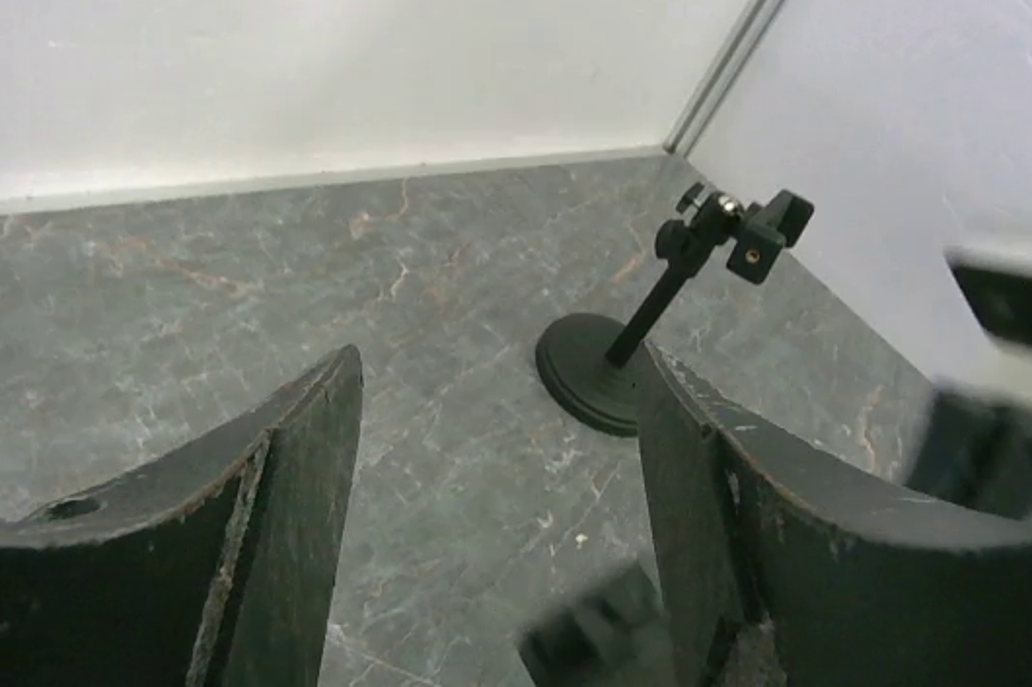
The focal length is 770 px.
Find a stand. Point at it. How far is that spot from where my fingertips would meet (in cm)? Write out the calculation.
Where the fingertips would meet: at (499, 365), depth ~ 14.9 cm
Stand: at (594, 362), depth ~ 57.1 cm
Ahead = object depth - fingertip depth = 57.1 - 14.9 = 42.2 cm
Right of the fingertips ~ 6.7 cm
Down from the fingertips ~ 5.1 cm
Total distance = sqrt(ahead**2 + right**2 + down**2) = sqrt(42.2**2 + 6.7**2 + 5.1**2) = 43.0 cm
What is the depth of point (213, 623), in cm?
7.4
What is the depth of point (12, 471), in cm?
37.0
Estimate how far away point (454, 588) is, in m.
0.413
